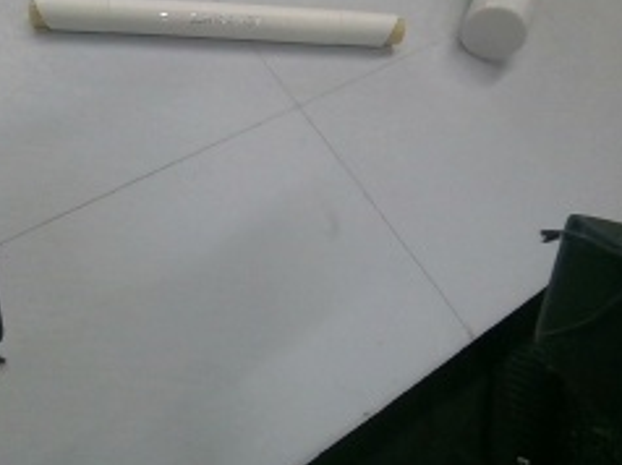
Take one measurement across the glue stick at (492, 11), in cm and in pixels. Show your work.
True span ~ 2.5 cm
Edge pixels: (468, 5), (528, 22)
Apparent span = sqrt((528 - 468)**2 + (22 - 5)**2) = 62 px
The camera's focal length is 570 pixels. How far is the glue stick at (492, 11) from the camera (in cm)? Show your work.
Depth = focal length * true span / apparent span = 570 * 2.5 / 62 = 23.0 cm
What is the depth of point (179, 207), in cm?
19.3
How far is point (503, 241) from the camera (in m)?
0.213
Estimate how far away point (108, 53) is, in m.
0.211
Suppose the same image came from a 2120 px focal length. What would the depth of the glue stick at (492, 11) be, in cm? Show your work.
Depth = focal length * true span / apparent span = 2120 * 2.5 / 62 = 85.5 cm
